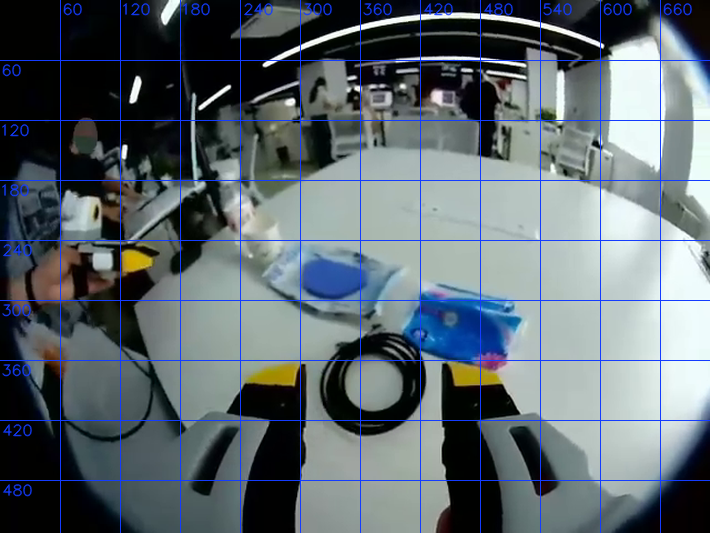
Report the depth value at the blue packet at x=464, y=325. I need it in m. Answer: about 0.257 metres
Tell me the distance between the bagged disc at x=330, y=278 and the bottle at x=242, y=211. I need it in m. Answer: about 0.211 metres
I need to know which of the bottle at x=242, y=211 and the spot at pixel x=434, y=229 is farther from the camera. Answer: the spot at pixel x=434, y=229
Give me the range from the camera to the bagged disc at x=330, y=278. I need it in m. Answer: about 0.353 metres
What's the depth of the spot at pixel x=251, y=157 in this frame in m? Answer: about 1.296 metres
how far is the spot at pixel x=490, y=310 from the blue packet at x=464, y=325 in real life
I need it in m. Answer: about 0.037 metres
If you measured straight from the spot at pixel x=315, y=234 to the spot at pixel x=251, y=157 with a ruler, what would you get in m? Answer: about 1.203 metres
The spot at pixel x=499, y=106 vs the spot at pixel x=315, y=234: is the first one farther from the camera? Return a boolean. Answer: true
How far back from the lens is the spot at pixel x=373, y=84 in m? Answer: about 2.772 metres
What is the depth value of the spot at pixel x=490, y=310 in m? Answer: about 0.248 metres
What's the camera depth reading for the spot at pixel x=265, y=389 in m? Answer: about 0.075 metres
